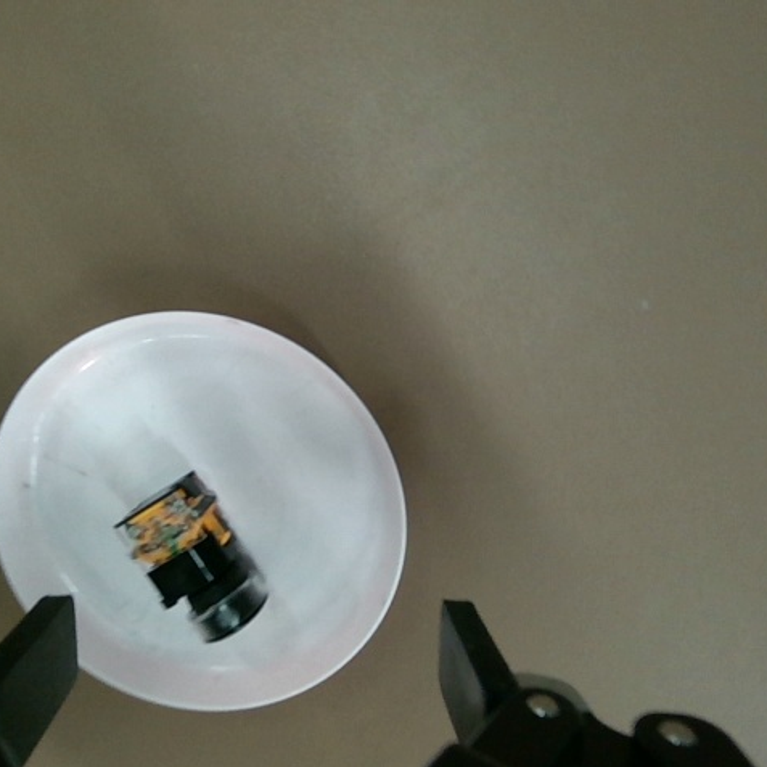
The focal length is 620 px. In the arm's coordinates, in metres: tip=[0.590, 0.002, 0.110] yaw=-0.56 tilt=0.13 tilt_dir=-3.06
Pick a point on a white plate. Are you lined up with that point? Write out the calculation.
White plate: pixel (151, 397)
Spot straight below the gripper: (304, 474)
Error right in the picture ≈ -0.068 m
Error up in the picture ≈ 0.034 m
Picture right, in the arm's axes = (cos(yaw), sin(yaw)) = (cos(-0.56), sin(-0.56)) = (0.847, -0.531)
Picture up, in the arm's axes = (-sin(yaw), cos(yaw)) = (0.531, 0.847)
Move = error right × picture right + error up × picture up = -0.068 × (0.847, -0.531) + 0.034 × (0.531, 0.847) = (-0.040, 0.065) m
Goal = tip + move = (0.590, 0.002) + (-0.040, 0.065) = (0.550, 0.067) m
Distance to move = √((-0.040)² + 0.065²) = 0.076 m
Lined up (within 0.02 m)? 0.076 ≥ 0.02, so no
